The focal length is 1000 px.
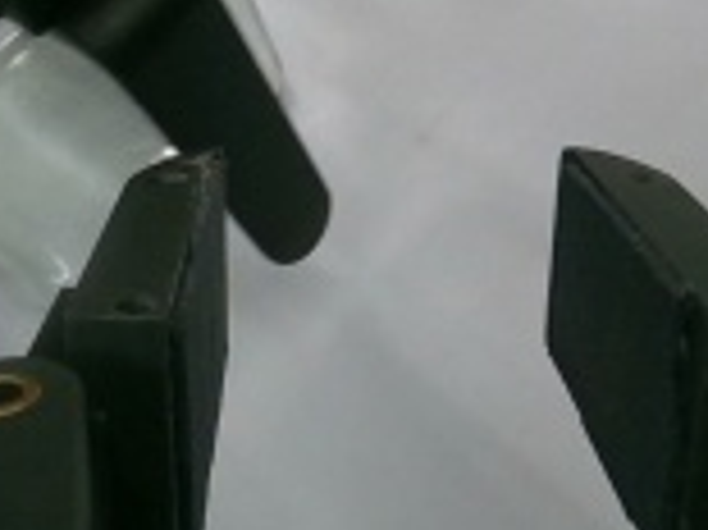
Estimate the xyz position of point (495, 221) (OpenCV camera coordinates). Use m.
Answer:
(0.025, -0.008, 0.178)

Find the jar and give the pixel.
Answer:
(11, 143)

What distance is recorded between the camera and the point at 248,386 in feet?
0.569

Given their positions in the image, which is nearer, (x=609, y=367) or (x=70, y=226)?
(x=609, y=367)

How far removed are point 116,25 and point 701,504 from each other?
80mm

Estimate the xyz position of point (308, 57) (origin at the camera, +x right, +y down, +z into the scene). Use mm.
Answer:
(-10, -44, 206)

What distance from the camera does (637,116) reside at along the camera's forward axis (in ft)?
0.594

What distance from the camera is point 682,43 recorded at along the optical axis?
186mm

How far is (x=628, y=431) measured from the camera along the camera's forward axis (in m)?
0.085

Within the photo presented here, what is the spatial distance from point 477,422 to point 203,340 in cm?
8.8

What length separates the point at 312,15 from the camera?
212 mm

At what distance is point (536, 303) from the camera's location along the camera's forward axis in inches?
6.63

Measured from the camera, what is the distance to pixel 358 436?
0.165 m

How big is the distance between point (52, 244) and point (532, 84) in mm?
99

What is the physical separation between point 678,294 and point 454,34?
135 millimetres

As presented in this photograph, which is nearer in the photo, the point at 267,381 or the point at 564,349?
the point at 564,349

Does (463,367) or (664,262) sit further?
(463,367)

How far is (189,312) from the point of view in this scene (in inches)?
2.98
